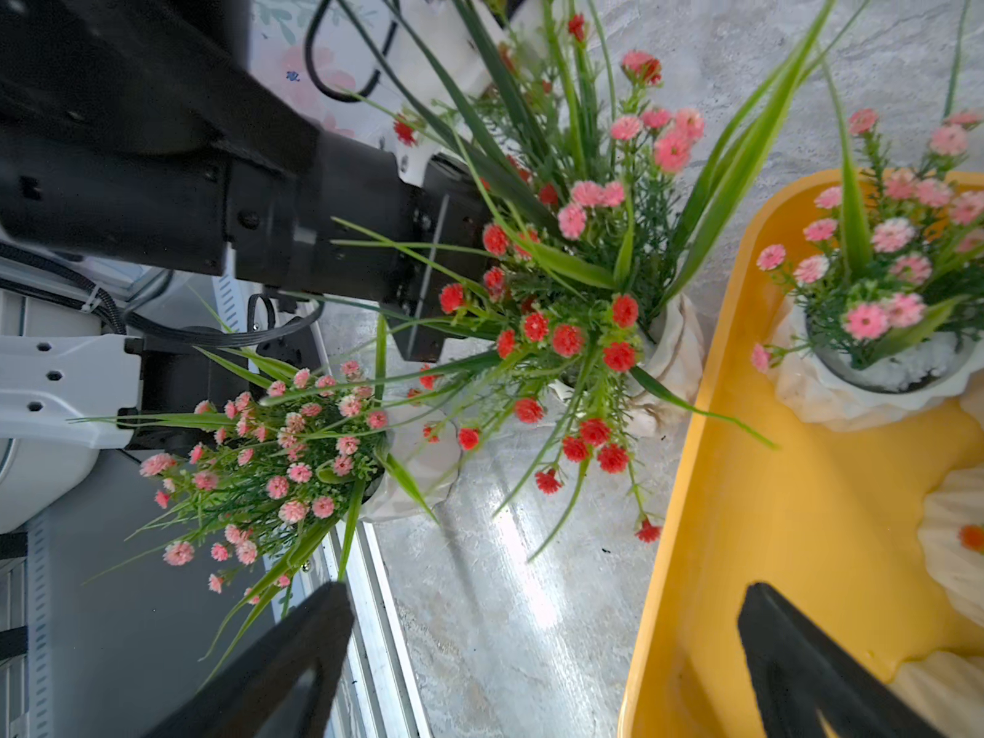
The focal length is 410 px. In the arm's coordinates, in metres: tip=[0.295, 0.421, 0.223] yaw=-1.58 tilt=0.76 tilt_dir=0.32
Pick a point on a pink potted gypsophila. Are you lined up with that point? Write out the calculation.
Pink potted gypsophila: pixel (943, 262)
Where the gripper would land if lowered vertically: (642, 524)
Error right in the picture ≈ 0.113 m
Error up in the picture ≈ 0.090 m
Picture right, in the arm's axes = (cos(yaw), sin(yaw)) = (cos(-1.58), sin(-1.58)) = (-0.009, -1.000)
Picture up, in the arm's axes = (-sin(yaw), cos(yaw)) = (1.000, -0.009)
Move = error right · picture right + error up · picture up = 0.113 · (-0.009, -1.000) + 0.090 · (1.000, -0.009) = (0.089, -0.114) m
Goal = tip + move = (0.295, 0.421) + (0.089, -0.114) = (0.384, 0.307) m
Length of the move = √(0.089² + (-0.114)²) = 0.145 m
Lined up (within 0.02 m)? 0.145 ≥ 0.02, so no
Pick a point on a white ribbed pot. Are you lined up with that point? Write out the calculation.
White ribbed pot: pixel (816, 393)
Where the gripper would land if lowered vertically: (642, 524)
Error right in the picture ≈ 0.103 m
Error up in the picture ≈ 0.072 m
Picture right, in the arm's axes = (cos(yaw), sin(yaw)) = (cos(-1.58), sin(-1.58)) = (-0.009, -1.000)
Picture up, in the arm's axes = (-sin(yaw), cos(yaw)) = (1.000, -0.009)
Move = error right · picture right + error up · picture up = 0.103 · (-0.009, -1.000) + 0.072 · (1.000, -0.009) = (0.071, -0.104) m
Goal = tip + move = (0.295, 0.421) + (0.071, -0.104) = (0.366, 0.317) m
Length of the move = √(0.071² + (-0.104)²) = 0.126 m
Lined up (within 0.02 m)? 0.126 ≥ 0.02, so no
